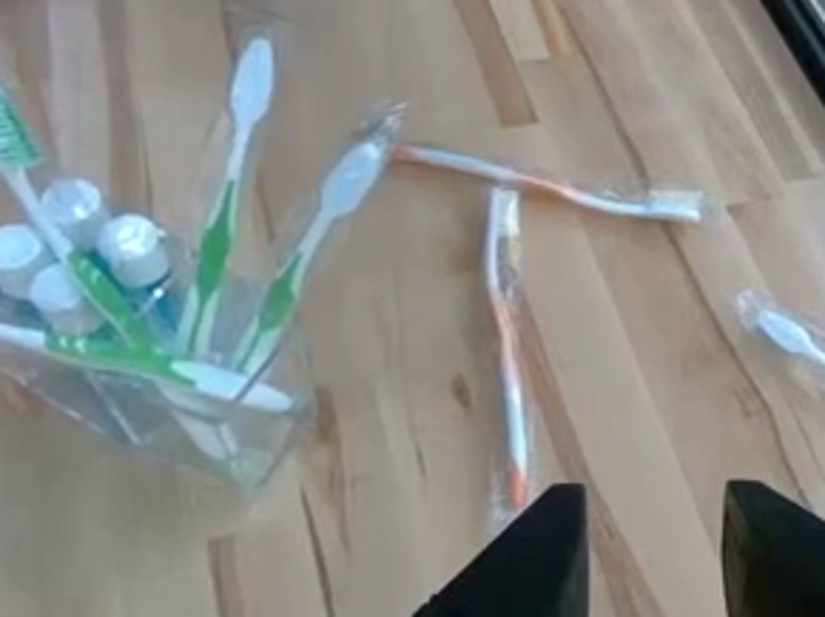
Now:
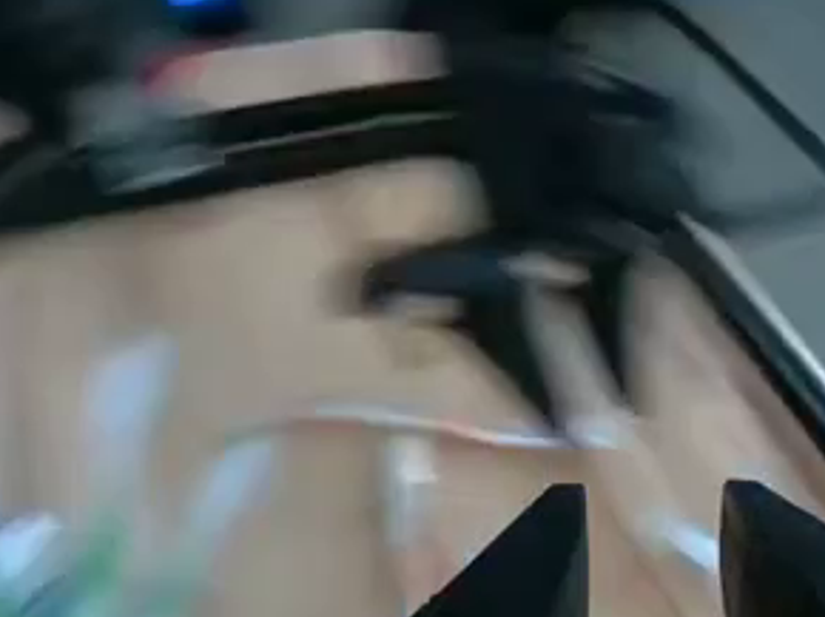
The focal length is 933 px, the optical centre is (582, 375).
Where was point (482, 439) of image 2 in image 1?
[575, 199]
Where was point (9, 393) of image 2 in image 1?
[116, 100]
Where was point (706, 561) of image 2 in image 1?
[789, 341]
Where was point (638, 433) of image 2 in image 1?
[734, 212]
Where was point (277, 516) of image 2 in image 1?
[374, 247]
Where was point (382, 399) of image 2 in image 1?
[482, 148]
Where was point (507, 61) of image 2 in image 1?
out of view
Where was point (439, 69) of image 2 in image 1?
out of view
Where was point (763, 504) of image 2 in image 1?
on the gripper
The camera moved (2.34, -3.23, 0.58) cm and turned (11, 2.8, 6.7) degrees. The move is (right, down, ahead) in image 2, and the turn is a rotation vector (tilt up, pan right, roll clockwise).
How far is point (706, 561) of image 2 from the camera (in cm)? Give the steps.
Match in image 1: (789, 341)
Lens distortion: small
Corrected for the turn = (789, 341) rotated by (-11, -2.8, -6.7) degrees = (748, 499)
Disparity in y = 499 − 561 = -62 px
Pixels from centre = 499 − 375 = 124 px
Depth = (focal length × move down − pixels from centre × move ahead) / disparity = (933 × (-3.23) − 124 × 0.58) / (-62) = (-3013.59 − 71.92) / (-62) = -3085.51 / (-62) = 49.8 cm
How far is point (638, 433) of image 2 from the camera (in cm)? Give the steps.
Match in image 1: (734, 212)
Lens distortion: small
Corrected for the turn = (734, 212) rotated by (-11, -2.8, -6.7) degrees = (676, 379)
Disparity in y = 379 − 433 = -54 px
Pixels from centre = 379 − 375 = 4 px
Depth = (focal length × move down − pixels from centre × move ahead) / disparity = (933 × (-3.23) − 4 × 0.58) / (-54) = (-3013.59 − 2.32) / (-54) = -3015.91 / (-54) = 55.9 cm
